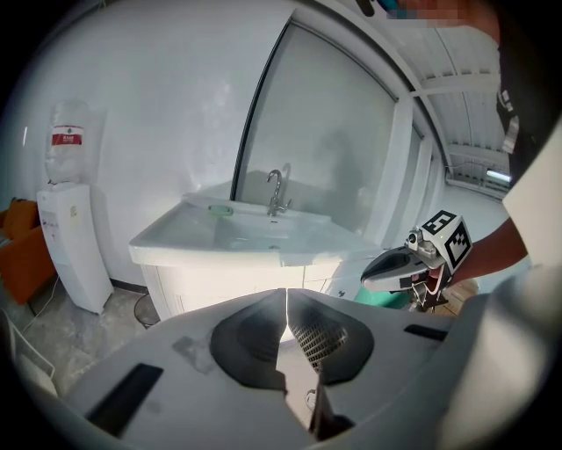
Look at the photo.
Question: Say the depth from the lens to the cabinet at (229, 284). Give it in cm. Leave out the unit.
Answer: 35.8

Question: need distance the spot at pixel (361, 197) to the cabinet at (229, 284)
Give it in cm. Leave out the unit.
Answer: 143.1

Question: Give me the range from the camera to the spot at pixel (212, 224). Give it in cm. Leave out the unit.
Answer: 47.8

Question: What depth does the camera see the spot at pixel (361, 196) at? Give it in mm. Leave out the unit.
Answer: 1274

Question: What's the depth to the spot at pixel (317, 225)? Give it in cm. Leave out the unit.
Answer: 88.3

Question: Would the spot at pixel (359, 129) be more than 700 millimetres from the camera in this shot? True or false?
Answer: true

